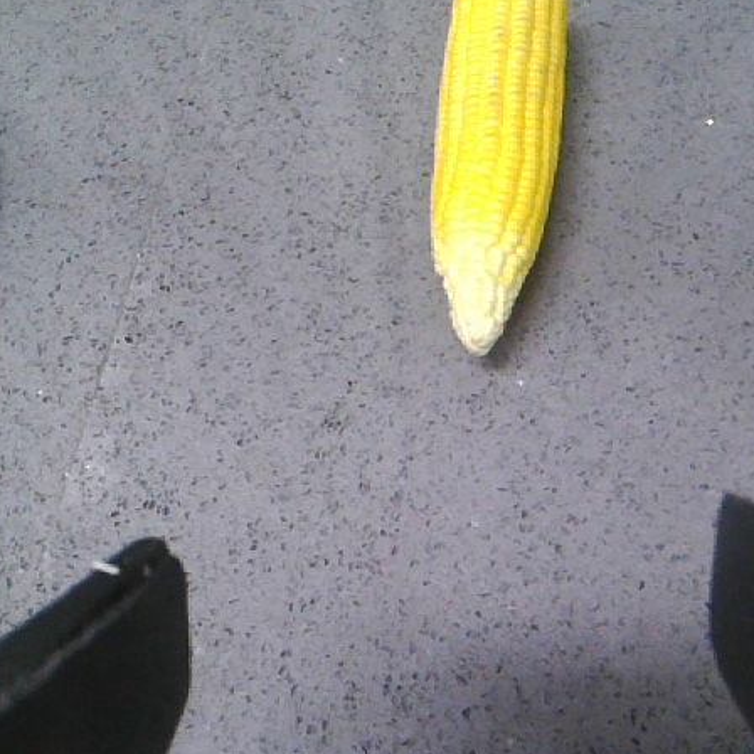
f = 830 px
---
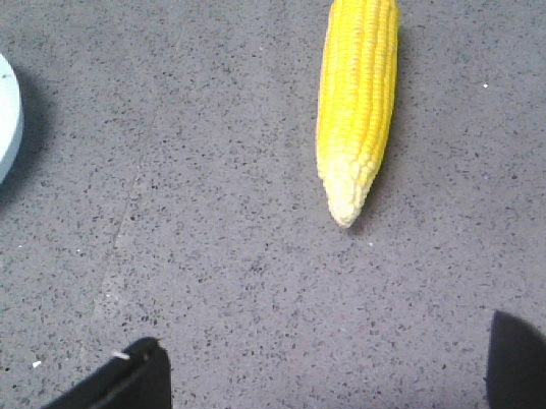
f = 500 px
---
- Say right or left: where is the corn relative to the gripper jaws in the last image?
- Right
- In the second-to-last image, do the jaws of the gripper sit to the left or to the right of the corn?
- Left
